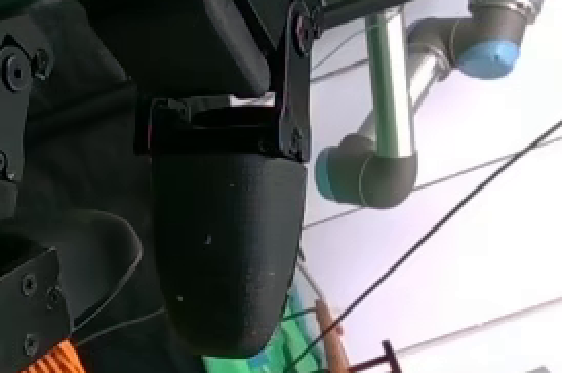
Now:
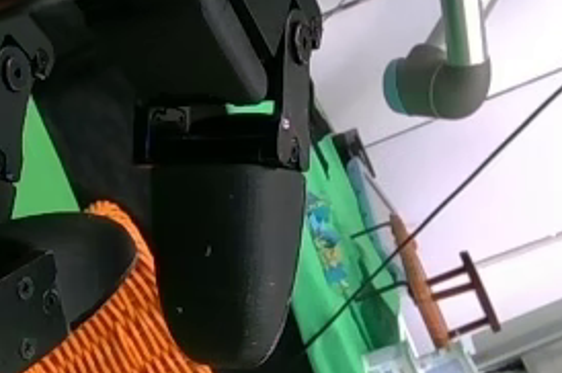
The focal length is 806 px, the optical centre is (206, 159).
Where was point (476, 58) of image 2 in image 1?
[405, 150]
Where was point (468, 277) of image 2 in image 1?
[389, 366]
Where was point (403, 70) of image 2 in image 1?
[334, 158]
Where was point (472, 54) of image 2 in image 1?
[401, 146]
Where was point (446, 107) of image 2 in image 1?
[374, 196]
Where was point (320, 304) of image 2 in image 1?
out of view
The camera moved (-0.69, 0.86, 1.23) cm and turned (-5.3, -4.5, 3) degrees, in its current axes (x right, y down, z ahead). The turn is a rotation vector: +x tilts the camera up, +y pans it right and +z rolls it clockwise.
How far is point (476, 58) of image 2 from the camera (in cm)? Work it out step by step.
Same point in image 1: (405, 150)
Lens distortion: small
Without the rotation = (405, 150) rotated by (5.3, 4.5, -3) degrees = (472, 62)
Parallax in x = 472 - 476 = -4 px, too small to triangulate
Depth by eye ~ 141.5 cm
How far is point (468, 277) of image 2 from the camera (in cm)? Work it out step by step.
Same point in image 1: (389, 366)
Lens distortion: small
Without the rotation = (389, 366) rotated by (5.3, 4.5, -3) degrees = (462, 280)
Parallax in x = 462 - 468 = -6 px, too small to triangulate
Depth by eye ~ 119.3 cm
